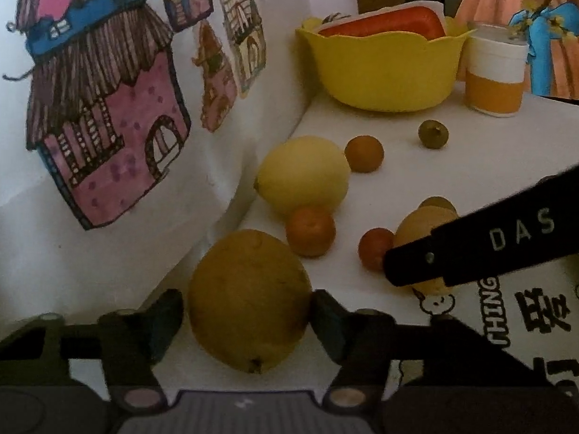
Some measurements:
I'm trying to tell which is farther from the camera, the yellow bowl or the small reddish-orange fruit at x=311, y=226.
The yellow bowl

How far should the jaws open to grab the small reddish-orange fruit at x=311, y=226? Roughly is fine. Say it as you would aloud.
Three centimetres

